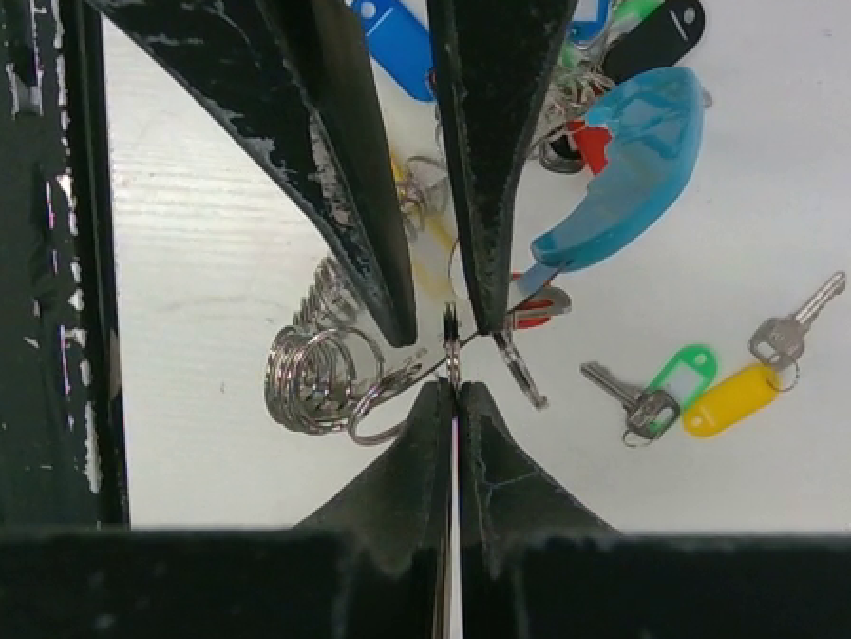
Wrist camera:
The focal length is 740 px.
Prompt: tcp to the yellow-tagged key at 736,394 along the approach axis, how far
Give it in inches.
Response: 4.2 inches.

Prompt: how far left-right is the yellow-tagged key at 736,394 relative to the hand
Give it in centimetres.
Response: 12.7 centimetres right.

